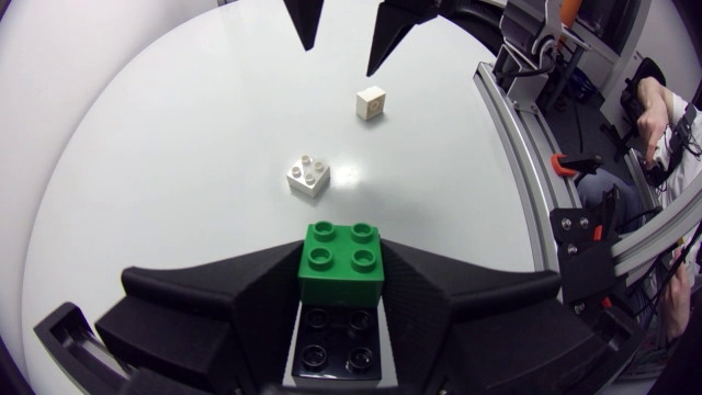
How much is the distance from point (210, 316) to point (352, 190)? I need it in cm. about 21.5 centimeters
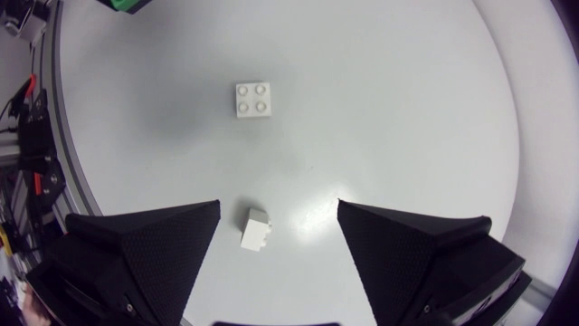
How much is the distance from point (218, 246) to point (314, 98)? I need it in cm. about 19.2 centimeters
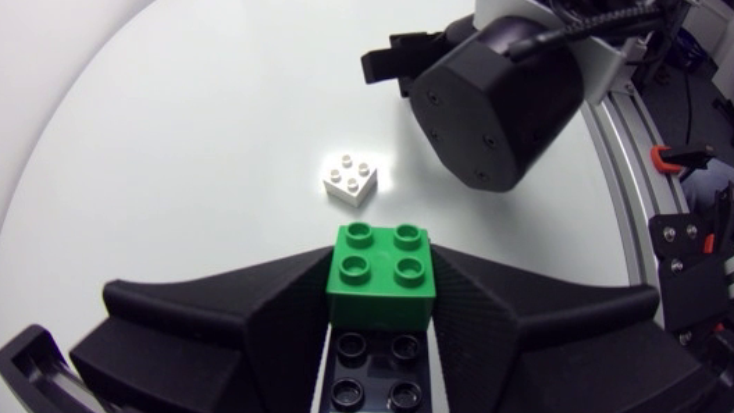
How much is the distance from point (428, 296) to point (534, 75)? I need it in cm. about 10.0 centimeters
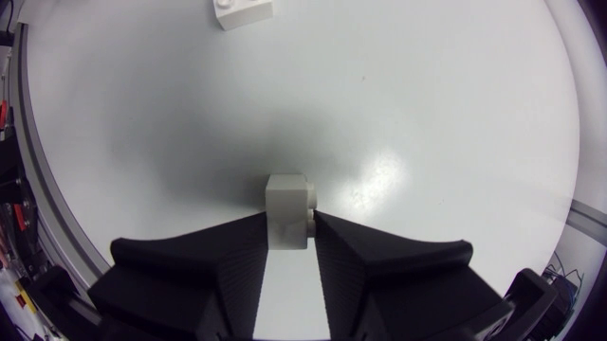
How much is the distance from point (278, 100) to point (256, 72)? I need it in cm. about 2.1 centimeters
